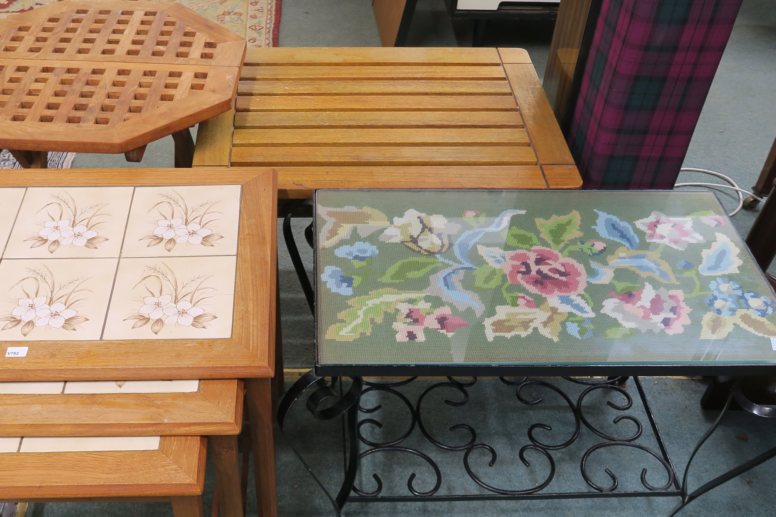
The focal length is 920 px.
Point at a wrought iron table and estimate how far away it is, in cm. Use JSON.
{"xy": [541, 328], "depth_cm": 100.5}
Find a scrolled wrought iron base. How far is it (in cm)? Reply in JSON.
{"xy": [536, 440], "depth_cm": 129.5}
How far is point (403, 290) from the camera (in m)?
1.042
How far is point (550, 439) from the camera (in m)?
1.332
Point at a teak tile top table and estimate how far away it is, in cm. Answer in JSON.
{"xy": [52, 280], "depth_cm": 99.9}
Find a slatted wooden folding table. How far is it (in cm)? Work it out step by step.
Position in the image: (390, 121)
Edges: (206, 121), (557, 125)
Span in pixels = √((557 − 206)² + (125 − 121)²) = 351 px
True span ≈ 49.6 cm
Distance = focal length × true span / span in pixels = 920 × 49.6 / 351 = 130.0 cm
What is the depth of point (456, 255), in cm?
108.2
